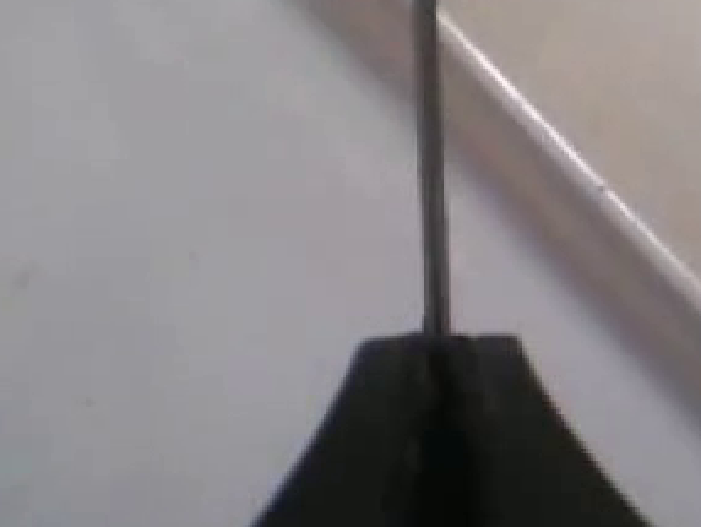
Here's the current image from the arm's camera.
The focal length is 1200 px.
**Estimate the camera's range to the spot at pixel (582, 334). (in centimeters) Just the number.**
26.0

**Estimate depth: the spot at pixel (540, 371). (in centimeters) Just the number.**
25.6

**I'd like the distance from the camera to the spot at pixel (216, 425). (in centimeters) Just the number.**
23.6

**what is distance of the spot at pixel (273, 322) to the camera
(in centimeters) Just the number.**
24.3

**Along the viewing direction, how far away is the spot at pixel (457, 290) (centimeters)? Just the number.**
25.5

